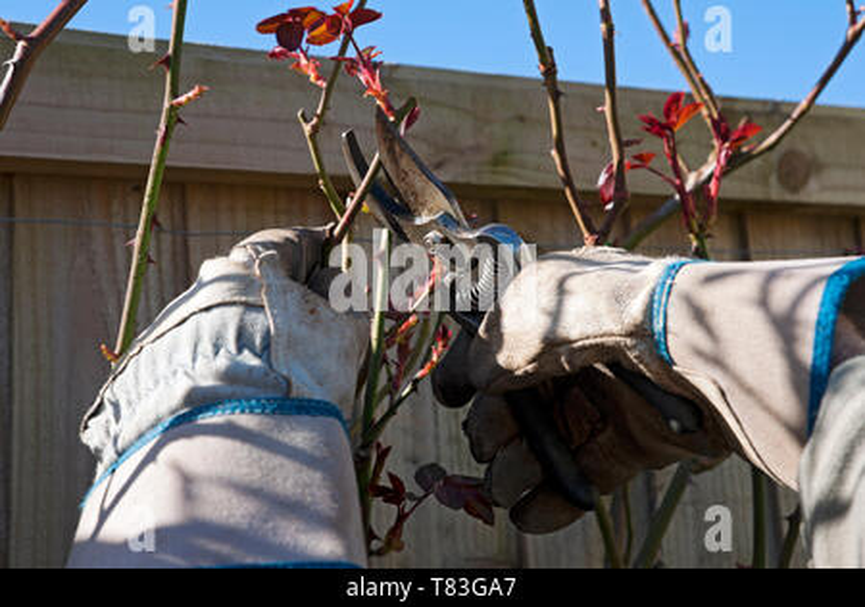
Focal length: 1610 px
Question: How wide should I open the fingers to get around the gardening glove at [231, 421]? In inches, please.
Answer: 5.6

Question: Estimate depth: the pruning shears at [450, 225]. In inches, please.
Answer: 29.3

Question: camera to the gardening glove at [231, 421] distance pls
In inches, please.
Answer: 24.7

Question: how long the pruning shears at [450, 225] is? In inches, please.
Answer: 8.1

